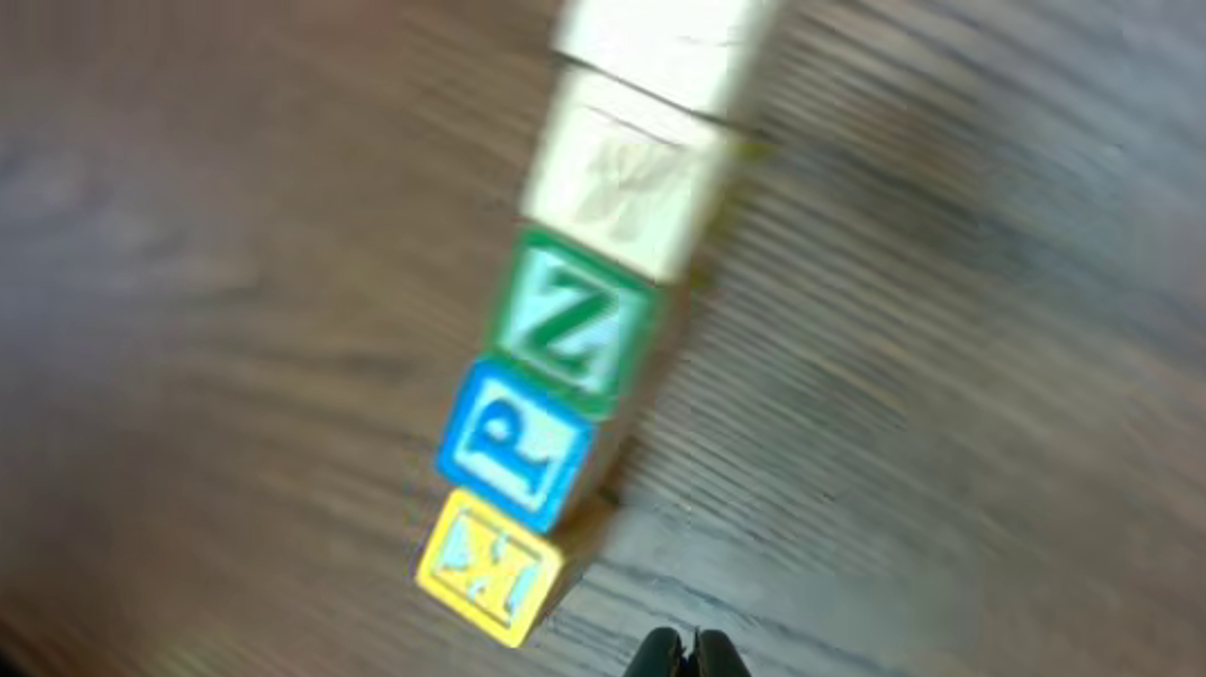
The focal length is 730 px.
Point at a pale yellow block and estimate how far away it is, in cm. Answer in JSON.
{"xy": [633, 169], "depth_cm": 12.8}
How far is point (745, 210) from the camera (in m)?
0.154
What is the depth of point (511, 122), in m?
0.165
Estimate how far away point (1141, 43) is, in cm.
12.5
